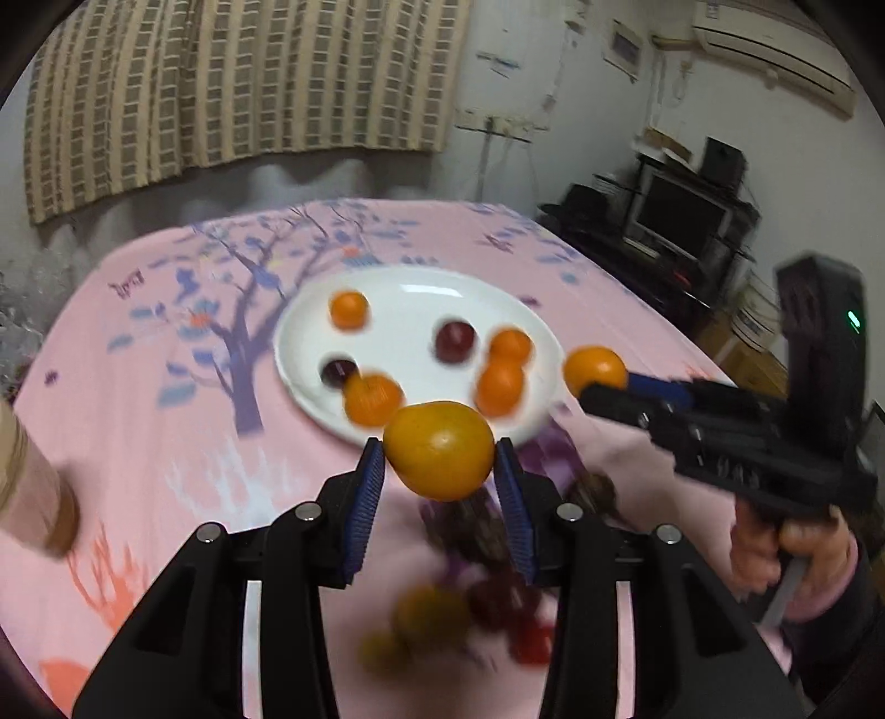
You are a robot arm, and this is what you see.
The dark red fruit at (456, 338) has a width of 3.5cm.
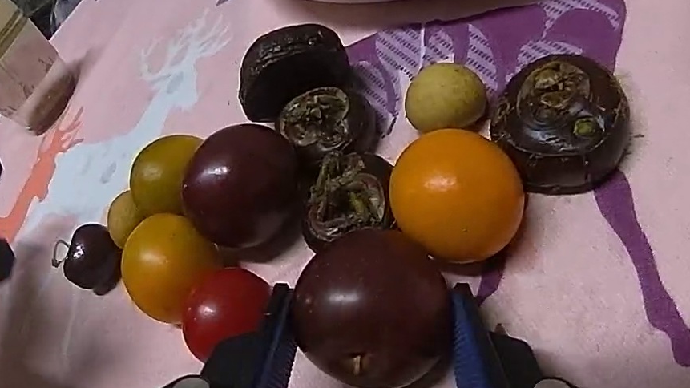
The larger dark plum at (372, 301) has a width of 3.6cm.
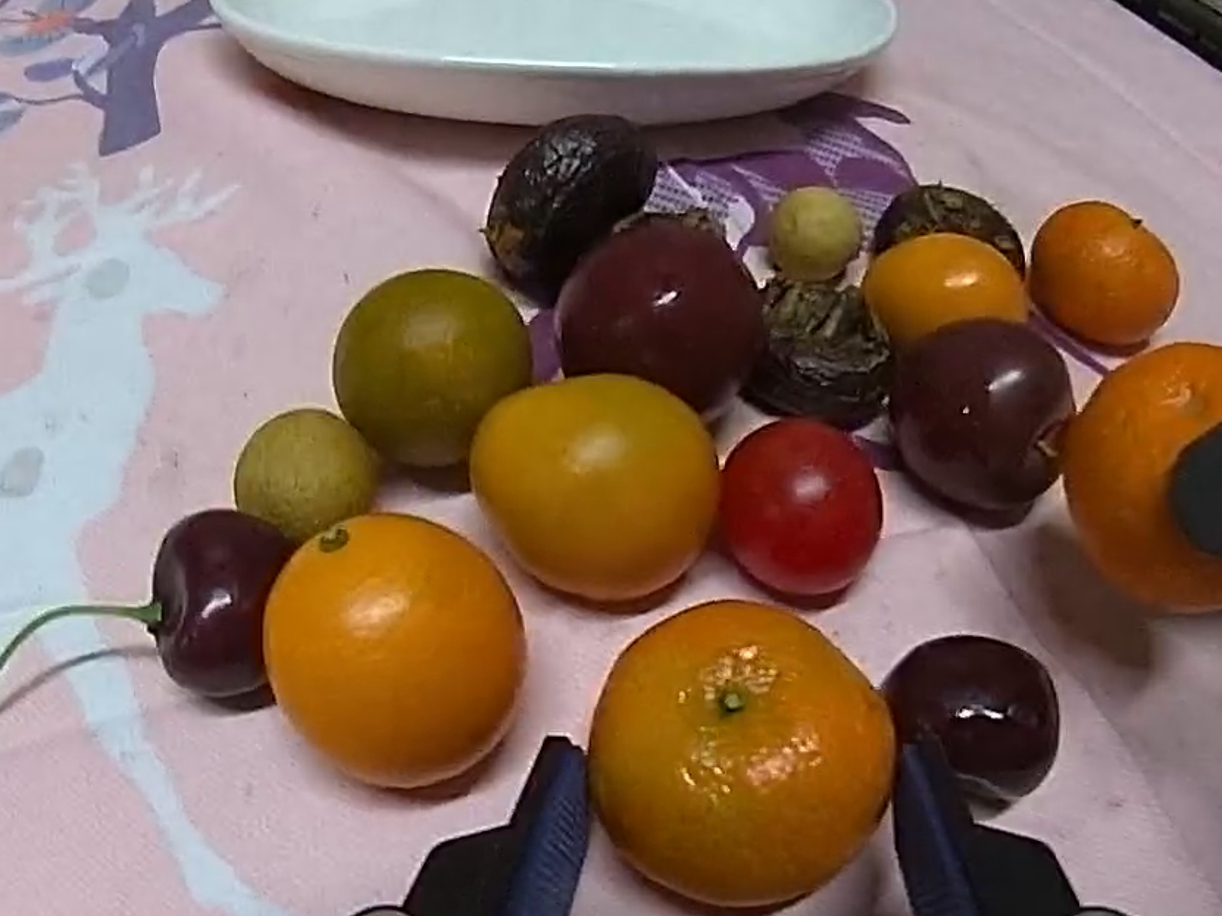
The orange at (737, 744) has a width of 4.0cm.
